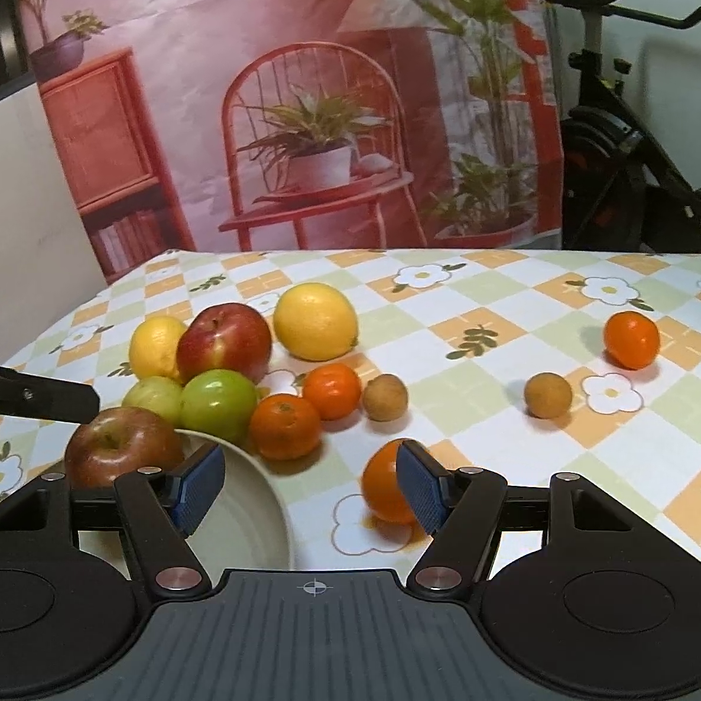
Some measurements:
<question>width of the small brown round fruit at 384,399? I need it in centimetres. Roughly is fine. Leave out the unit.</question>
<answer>3</answer>
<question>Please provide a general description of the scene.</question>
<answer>Assorted fruits, including apples and orange citrus fruits, rest on a table covered with a checked floral cloth, with a pale plate at the lower left. A black gripper occupies the foreground. Behind the table hangs a printed backdrop depicting a red chair and potted plants, with dark exercise equipment to its right.</answer>
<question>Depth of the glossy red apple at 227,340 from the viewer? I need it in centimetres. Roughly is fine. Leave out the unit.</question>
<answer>28</answer>
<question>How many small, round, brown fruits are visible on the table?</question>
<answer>There are two small, round, brown fruits on the table.</answer>
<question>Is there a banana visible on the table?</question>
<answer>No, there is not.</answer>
